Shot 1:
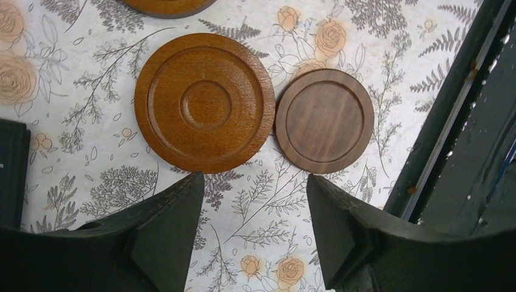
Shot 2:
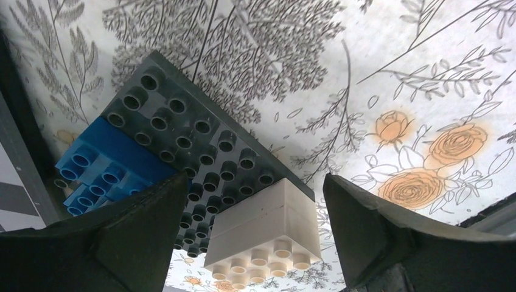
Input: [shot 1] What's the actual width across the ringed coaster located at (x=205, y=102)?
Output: Best guess: 4.3 in.
